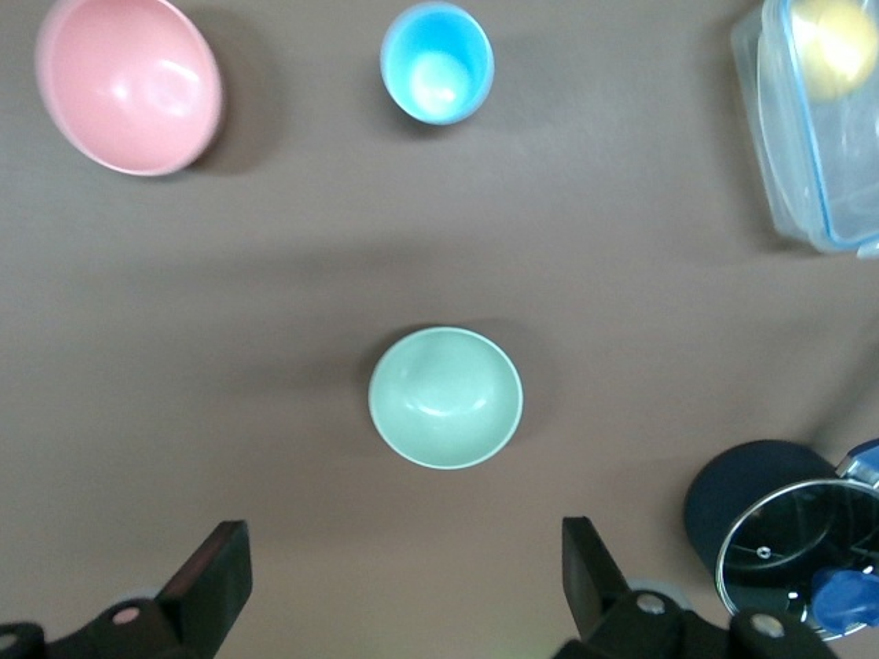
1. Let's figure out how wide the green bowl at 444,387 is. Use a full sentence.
Edge to edge, the green bowl at 444,387 spans 14.1cm.
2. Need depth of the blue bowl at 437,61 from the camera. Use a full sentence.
From the viewpoint of this photo, the blue bowl at 437,61 is 43.4cm away.
